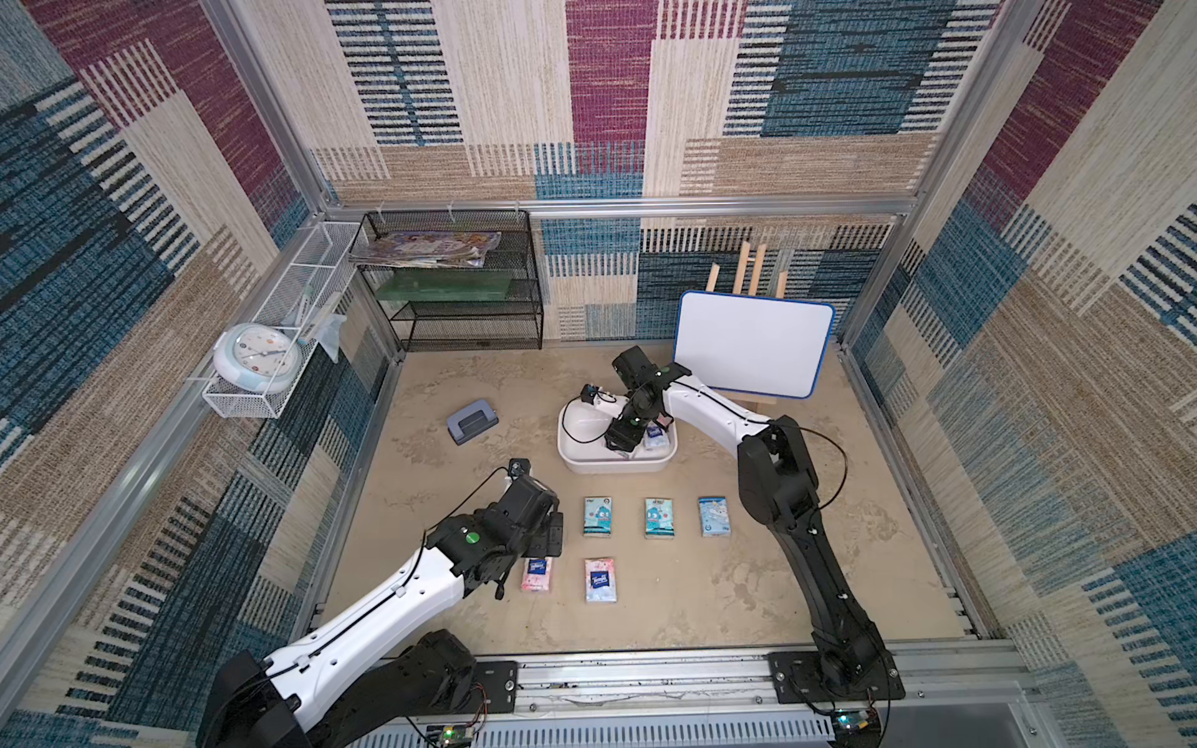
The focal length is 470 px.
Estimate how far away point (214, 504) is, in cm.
68.9
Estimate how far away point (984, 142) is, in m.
0.818
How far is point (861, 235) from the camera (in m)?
1.043
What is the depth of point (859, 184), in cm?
95.1
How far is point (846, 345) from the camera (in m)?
1.255
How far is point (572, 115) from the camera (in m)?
0.832
